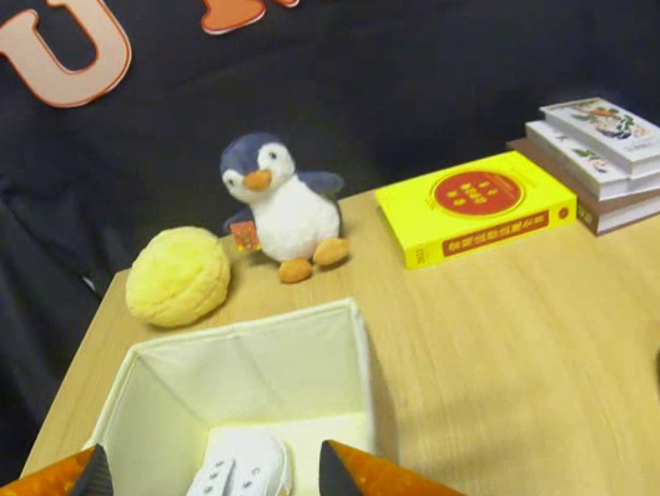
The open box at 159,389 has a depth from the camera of 29.7 centimetres.
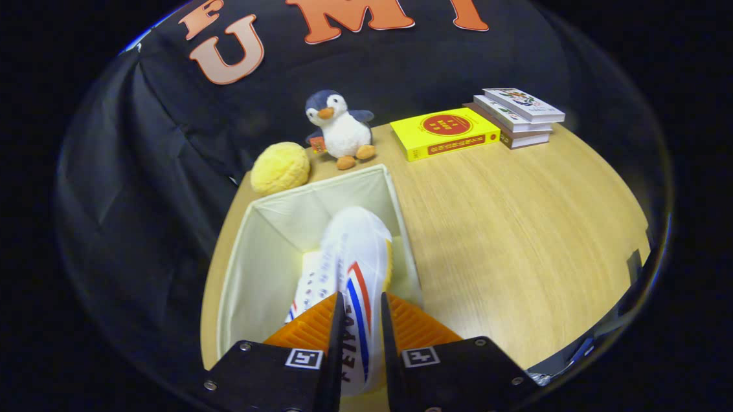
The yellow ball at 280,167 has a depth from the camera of 46.3 centimetres.
